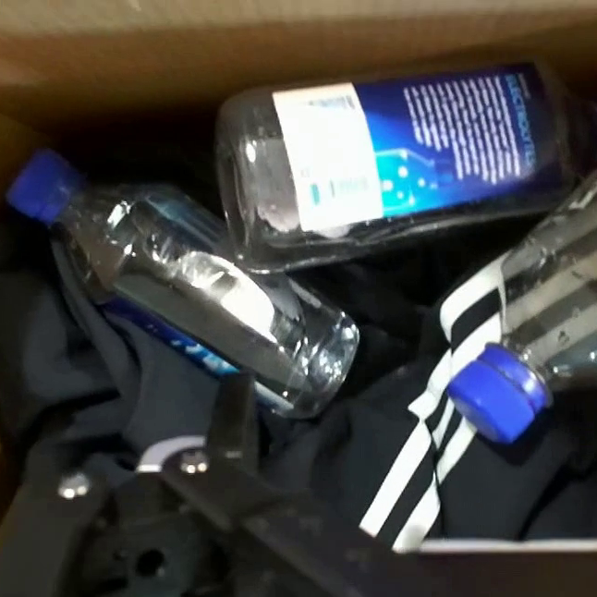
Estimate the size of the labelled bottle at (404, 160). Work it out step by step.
True size ≈ 13.6 cm
Edge pixels: (219, 187), (572, 136)
Size in the image = sqrt((572 - 219)^2 + (187 - 136)^2) = 357 px
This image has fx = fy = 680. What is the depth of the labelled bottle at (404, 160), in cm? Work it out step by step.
Distance from the camera = focal length * true size / size in the image = 680 * 13.6 / 357 = 25.9 cm
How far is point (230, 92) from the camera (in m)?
0.317
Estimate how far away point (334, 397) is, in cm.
35.5
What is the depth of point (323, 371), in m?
0.353
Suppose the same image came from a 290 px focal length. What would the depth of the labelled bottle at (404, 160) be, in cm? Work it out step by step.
Distance from the camera = focal length * true size / size in the image = 290 * 13.6 / 357 = 11.0 cm
